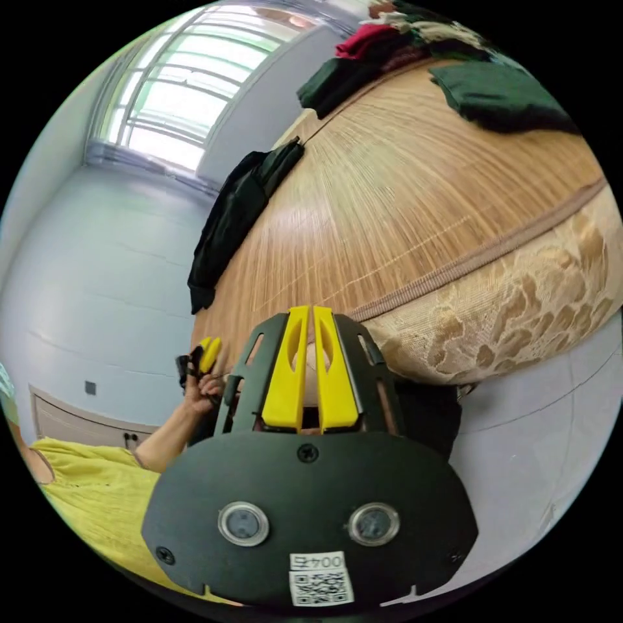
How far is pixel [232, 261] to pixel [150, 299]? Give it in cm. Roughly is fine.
115

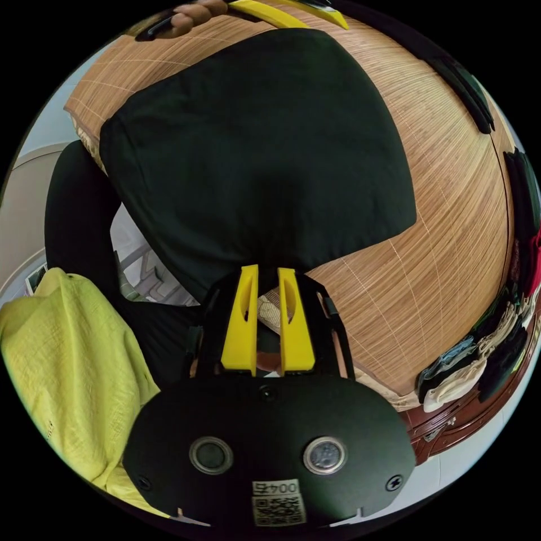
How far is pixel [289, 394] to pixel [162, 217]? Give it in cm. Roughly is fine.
21

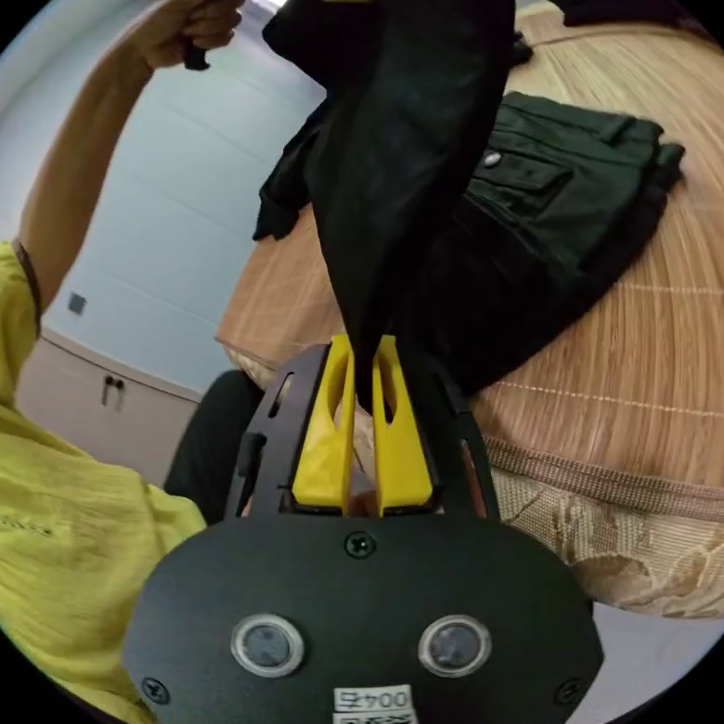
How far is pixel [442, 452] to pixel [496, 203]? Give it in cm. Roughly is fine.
20

